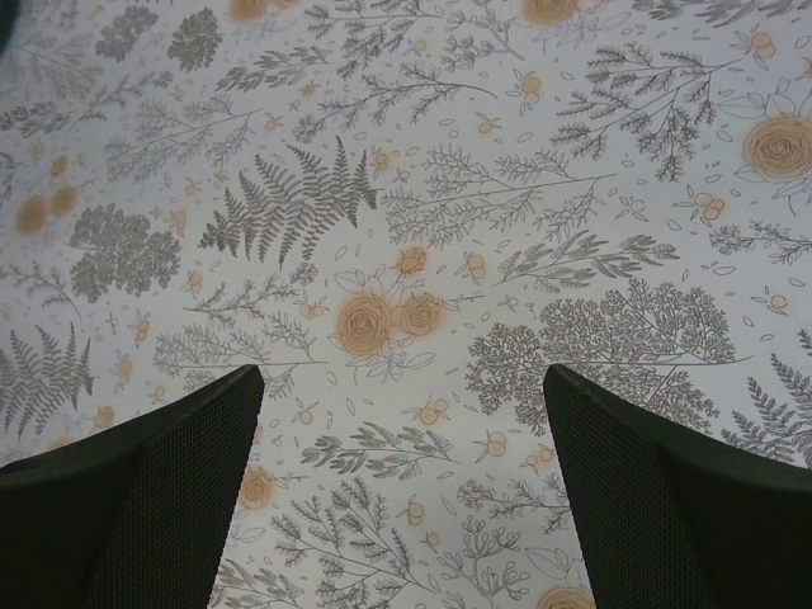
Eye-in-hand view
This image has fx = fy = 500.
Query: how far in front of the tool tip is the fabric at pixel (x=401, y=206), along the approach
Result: 0.205 meters or so.
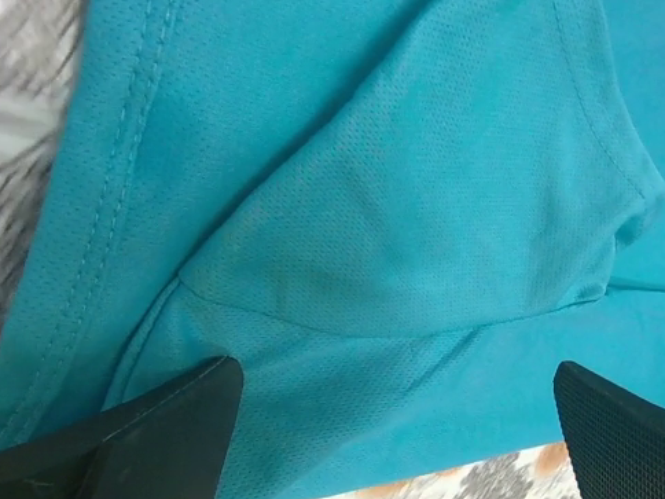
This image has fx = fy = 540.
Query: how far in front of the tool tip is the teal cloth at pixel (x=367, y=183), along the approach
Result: 0.034 meters or so.
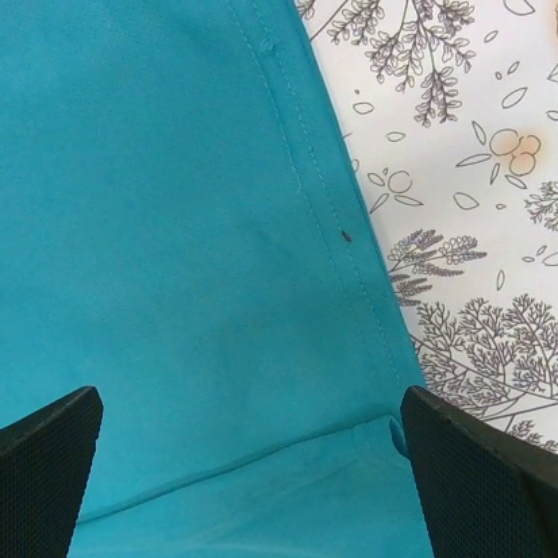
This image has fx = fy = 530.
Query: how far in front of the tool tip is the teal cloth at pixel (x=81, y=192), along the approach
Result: 0.100 meters or so.
